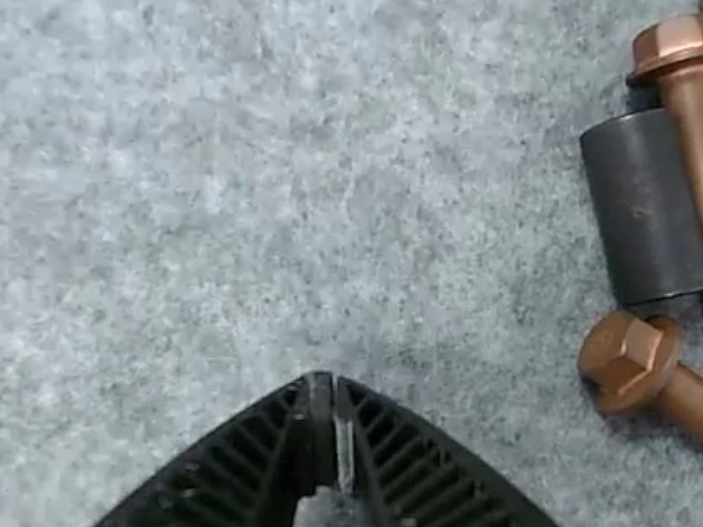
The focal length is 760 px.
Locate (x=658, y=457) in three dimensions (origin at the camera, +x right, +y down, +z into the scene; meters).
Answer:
(0.055, 0.035, 0.137)

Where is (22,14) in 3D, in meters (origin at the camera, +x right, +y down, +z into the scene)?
(-0.057, -0.043, 0.134)

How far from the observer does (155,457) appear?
12.7 centimetres

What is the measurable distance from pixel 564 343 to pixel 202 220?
6.8 centimetres

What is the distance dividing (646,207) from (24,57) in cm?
11.0

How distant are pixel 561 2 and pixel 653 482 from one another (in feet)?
0.297

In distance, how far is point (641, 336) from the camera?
0.418 feet

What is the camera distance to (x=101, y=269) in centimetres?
13.0

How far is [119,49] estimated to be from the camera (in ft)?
0.442

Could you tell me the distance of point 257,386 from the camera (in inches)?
5.15

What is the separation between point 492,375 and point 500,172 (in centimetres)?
3.7

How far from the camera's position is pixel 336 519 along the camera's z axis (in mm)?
132

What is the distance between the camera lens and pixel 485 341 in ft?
0.448

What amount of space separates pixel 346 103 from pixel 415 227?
0.026 metres

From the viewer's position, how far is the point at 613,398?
132 mm

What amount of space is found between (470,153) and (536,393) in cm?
4.5

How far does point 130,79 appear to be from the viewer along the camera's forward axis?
0.440 ft

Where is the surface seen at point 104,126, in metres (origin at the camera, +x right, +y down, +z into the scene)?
(-0.043, -0.024, 0.133)
